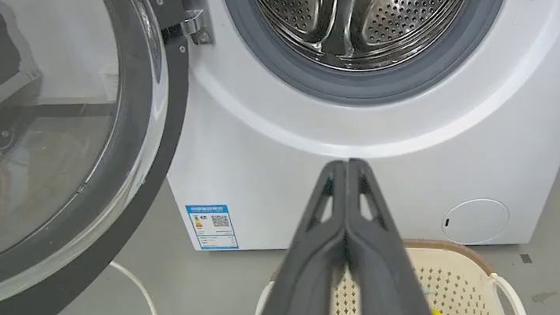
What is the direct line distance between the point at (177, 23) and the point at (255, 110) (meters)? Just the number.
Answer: 0.157
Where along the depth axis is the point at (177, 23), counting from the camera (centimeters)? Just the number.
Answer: 44.6
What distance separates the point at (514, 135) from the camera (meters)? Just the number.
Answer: 0.493
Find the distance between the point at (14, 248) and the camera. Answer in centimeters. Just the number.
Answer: 36.2
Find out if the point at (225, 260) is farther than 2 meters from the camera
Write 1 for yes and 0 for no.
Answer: 0
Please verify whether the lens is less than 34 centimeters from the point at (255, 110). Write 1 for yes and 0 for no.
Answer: 0
